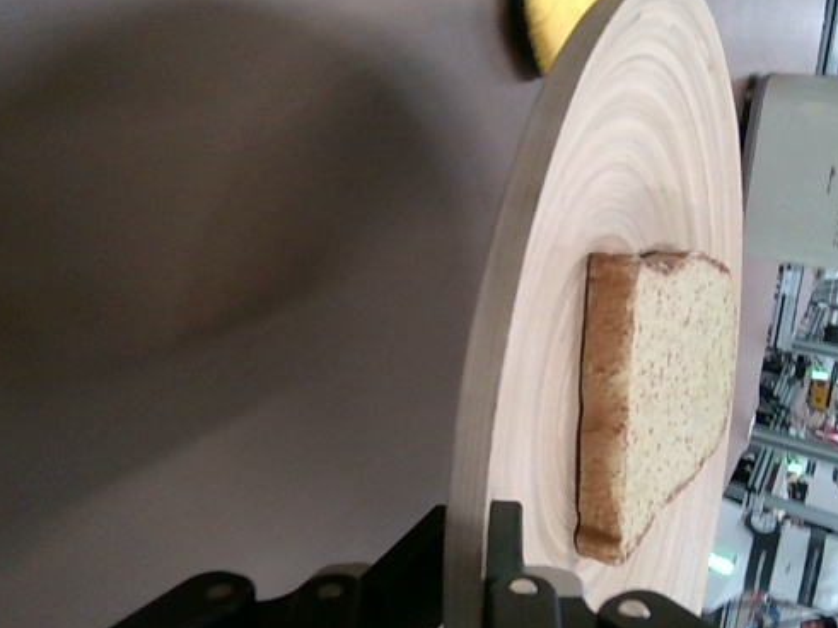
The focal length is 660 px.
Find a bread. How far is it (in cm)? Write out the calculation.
Position in the image: (657, 384)
Endpoints: (647, 535), (663, 250)
Apparent span = √((663 − 647)² + (535 − 250)²) = 285 px
Actual span ≈ 10.8 cm
Distance = focal length × actual span / apparent span = 660 × 10.8 / 285 = 25.0 cm
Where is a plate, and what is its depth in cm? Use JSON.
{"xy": [640, 154], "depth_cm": 23.9}
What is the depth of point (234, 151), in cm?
21.1
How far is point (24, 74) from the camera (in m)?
0.156
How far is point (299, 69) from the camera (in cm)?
22.6
